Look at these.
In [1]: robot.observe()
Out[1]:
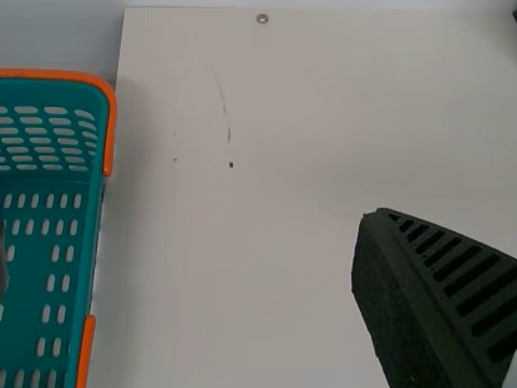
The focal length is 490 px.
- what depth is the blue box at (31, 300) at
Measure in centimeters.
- The camera is 55.3 centimeters from the blue box at (31, 300).
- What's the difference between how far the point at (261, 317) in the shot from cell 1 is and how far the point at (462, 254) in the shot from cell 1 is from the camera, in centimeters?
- About 33.9 centimeters further away.
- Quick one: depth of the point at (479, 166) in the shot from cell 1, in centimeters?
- 52.3 centimeters from the camera.
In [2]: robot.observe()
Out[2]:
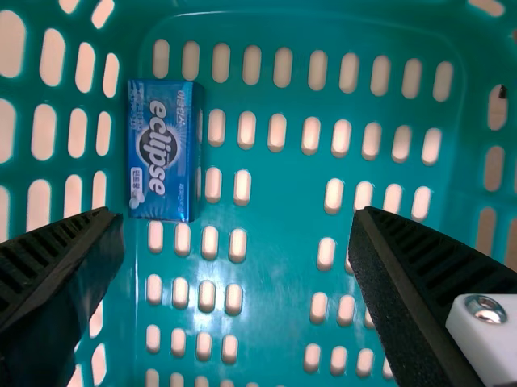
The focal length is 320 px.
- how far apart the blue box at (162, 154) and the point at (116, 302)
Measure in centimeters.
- About 9.4 centimeters apart.
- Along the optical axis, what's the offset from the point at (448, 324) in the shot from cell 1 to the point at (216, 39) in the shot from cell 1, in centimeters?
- by 48.7 centimeters
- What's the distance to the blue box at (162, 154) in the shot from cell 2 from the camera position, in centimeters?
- Its depth is about 17.1 centimeters.
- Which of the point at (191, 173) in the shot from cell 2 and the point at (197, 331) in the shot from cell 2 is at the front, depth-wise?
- That would be the point at (191, 173) in the shot from cell 2.
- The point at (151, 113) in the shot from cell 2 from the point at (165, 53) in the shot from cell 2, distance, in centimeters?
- Approximately 3.8 centimeters.
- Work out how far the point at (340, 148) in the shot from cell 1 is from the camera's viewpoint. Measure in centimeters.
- Looks like 51.7 centimeters.
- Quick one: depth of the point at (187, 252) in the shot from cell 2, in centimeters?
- Looks like 20.0 centimeters.
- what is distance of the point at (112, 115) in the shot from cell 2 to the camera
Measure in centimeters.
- The depth is 16.7 centimeters.
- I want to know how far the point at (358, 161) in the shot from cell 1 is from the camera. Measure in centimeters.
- About 51.3 centimeters.
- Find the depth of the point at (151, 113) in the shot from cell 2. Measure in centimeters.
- Somewhere near 16.8 centimeters.
